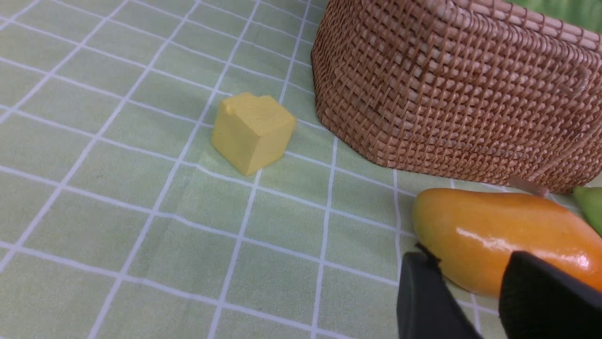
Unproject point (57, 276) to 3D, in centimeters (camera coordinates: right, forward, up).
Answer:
(-10.2, 17.6, -4.2)

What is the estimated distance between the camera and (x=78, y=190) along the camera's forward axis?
207 mm

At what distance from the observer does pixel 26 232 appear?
18.4 cm

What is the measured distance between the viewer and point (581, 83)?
0.859 ft

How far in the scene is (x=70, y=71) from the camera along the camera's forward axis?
0.848 ft

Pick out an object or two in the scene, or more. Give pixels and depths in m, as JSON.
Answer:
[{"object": "mango", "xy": [498, 235], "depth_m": 0.219}]

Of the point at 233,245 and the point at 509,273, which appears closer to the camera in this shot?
the point at 509,273

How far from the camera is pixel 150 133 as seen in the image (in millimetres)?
248

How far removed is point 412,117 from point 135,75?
181 mm

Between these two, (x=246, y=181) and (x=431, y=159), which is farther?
(x=431, y=159)

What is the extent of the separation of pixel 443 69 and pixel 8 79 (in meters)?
0.24

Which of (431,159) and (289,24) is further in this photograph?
(289,24)

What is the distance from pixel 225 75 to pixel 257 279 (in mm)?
166

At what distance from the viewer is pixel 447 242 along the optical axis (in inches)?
8.86

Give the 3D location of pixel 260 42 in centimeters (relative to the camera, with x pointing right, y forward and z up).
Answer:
(-3.8, 36.3, 11.3)

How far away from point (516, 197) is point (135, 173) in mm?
211

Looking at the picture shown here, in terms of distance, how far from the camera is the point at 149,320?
178mm

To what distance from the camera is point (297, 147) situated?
0.29 meters
